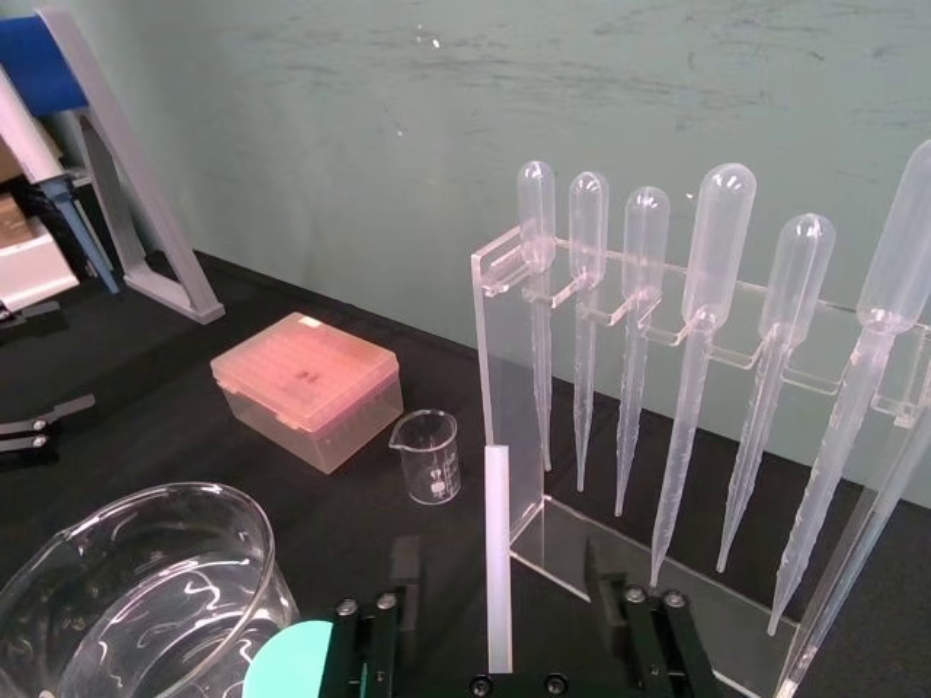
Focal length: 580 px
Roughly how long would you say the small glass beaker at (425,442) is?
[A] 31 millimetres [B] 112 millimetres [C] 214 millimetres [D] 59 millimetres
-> D
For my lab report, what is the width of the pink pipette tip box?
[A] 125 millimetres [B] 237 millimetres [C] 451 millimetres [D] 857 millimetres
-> A
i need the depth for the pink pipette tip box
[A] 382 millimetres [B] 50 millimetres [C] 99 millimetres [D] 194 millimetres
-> A
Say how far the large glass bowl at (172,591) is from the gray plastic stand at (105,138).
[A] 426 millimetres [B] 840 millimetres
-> A
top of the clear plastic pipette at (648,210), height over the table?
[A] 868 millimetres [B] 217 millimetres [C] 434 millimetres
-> B
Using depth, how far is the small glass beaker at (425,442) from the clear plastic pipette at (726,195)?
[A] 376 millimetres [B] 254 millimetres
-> B
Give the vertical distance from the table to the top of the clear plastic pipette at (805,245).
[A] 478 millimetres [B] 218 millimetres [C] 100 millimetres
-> B
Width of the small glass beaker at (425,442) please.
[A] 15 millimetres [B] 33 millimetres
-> B
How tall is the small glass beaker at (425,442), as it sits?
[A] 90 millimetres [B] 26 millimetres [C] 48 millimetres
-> C
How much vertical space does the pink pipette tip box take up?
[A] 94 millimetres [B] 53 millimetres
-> B
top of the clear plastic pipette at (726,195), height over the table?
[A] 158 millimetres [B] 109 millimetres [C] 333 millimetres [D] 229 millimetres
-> D
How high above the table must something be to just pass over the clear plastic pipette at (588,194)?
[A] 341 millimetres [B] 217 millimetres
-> B
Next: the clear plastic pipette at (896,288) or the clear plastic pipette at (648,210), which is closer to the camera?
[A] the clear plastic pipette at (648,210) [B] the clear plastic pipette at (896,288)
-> B
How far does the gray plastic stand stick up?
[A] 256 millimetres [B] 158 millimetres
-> A
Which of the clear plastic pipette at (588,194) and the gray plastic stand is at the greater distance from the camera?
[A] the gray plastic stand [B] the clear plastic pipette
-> A
